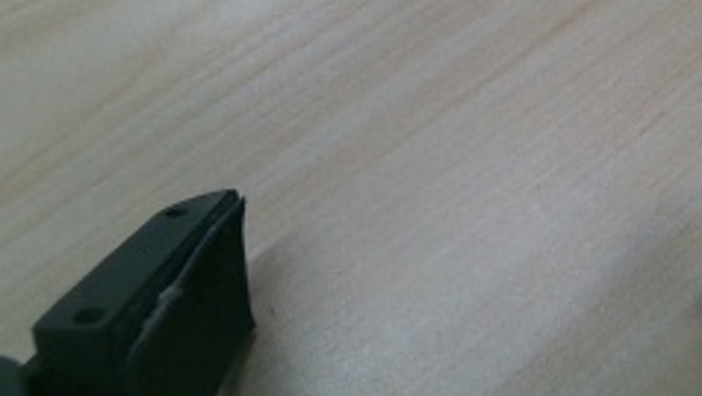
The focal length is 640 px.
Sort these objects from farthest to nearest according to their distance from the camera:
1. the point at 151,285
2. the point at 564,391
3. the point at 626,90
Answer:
the point at 626,90
the point at 564,391
the point at 151,285

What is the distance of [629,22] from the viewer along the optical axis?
0.418 feet

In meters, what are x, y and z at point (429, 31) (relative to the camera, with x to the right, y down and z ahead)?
(0.016, -0.035, 0.131)

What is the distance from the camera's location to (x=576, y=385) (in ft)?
0.32

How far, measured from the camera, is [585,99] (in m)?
0.12

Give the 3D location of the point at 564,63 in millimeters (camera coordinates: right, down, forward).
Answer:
(43, -27, 124)

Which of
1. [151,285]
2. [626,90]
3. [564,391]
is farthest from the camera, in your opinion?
[626,90]

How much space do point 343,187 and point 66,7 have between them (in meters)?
0.07

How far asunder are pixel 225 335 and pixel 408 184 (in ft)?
0.14

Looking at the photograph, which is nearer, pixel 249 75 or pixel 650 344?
pixel 650 344

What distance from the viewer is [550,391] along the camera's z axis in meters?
0.10

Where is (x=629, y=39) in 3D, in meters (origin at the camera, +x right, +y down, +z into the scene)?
(0.057, -0.033, 0.125)

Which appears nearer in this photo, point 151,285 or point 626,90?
point 151,285

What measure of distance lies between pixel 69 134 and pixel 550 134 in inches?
3.60

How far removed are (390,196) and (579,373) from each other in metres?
0.04

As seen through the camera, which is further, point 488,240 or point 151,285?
point 488,240

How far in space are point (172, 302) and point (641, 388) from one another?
2.80 inches

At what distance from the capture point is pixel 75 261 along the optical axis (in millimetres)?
117

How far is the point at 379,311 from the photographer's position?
10.7cm

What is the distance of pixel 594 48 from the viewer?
4.93 inches

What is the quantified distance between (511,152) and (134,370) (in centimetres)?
7.6

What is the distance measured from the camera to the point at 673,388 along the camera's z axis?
0.312ft

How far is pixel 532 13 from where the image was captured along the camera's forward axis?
0.13m
